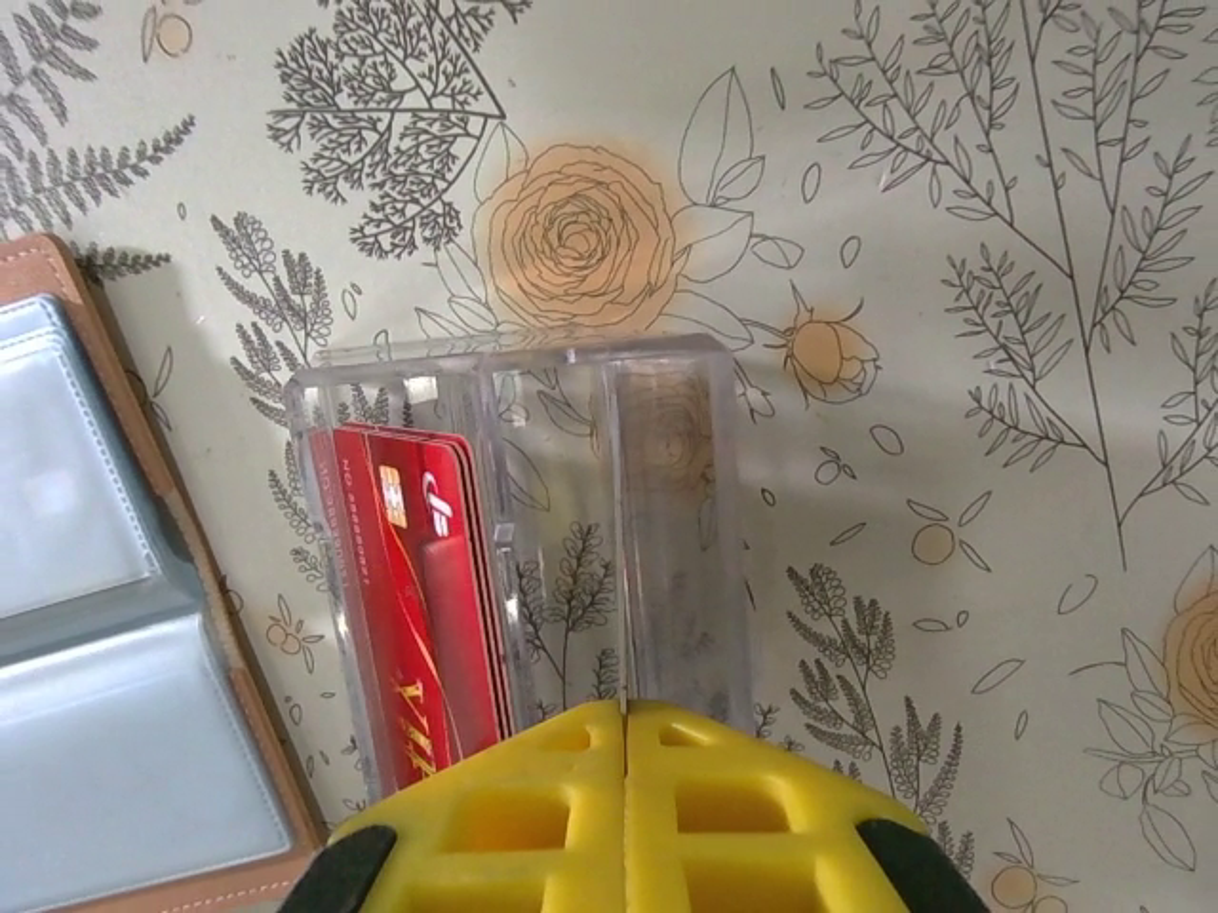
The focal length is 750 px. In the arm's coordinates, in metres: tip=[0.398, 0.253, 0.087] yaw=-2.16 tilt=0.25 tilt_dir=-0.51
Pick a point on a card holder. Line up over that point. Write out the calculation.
Card holder: at (155, 799)
Where the gripper would land: (625, 565)
Offset right in the picture ~ -0.109 m
Offset up in the picture ~ -0.056 m
Picture right, in the arm's axes = (cos(yaw), sin(yaw)) = (cos(-2.16), sin(-2.16)) = (-0.556, -0.831)
Picture up, in the arm's axes = (-sin(yaw), cos(yaw)) = (0.831, -0.556)
Move = offset right * picture right + offset up * picture up = -0.109 * (-0.556, -0.831) + (-0.056) * (0.831, -0.556) = (0.014, 0.122) m
Goal = tip + move = (0.398, 0.253) + (0.014, 0.122) = (0.412, 0.375) m
Distance to move = sqrt(0.014**2 + 0.122**2) = 0.123 m
Lined up already (within 0.02 m)? 0.123 >= 0.02, so no
